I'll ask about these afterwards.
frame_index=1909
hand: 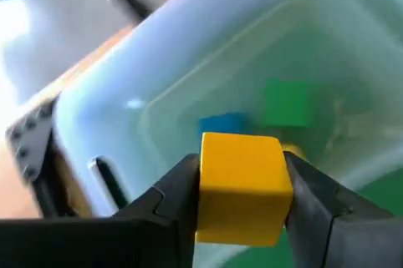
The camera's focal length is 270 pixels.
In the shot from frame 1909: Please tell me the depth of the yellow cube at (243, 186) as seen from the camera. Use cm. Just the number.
8.4
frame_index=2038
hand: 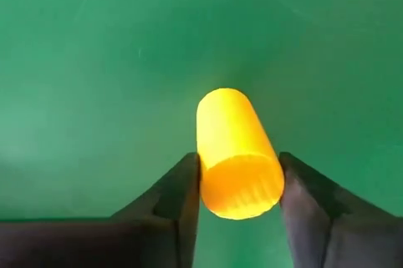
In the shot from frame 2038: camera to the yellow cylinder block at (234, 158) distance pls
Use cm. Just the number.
9.0
